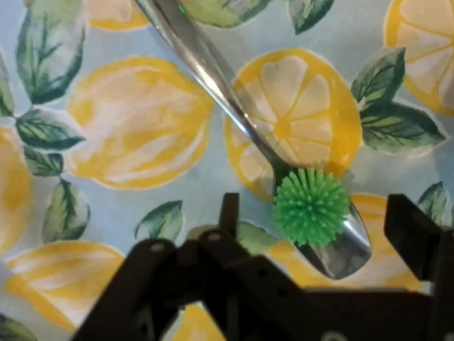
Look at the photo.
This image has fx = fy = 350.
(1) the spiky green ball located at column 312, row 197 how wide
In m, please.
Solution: The spiky green ball located at column 312, row 197: about 0.035 m.
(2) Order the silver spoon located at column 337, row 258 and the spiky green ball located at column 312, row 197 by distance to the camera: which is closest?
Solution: The spiky green ball is in front.
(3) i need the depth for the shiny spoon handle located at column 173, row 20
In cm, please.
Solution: Maybe 17.0 cm.
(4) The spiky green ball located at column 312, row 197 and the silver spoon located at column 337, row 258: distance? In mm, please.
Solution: Best guess: 49 mm.
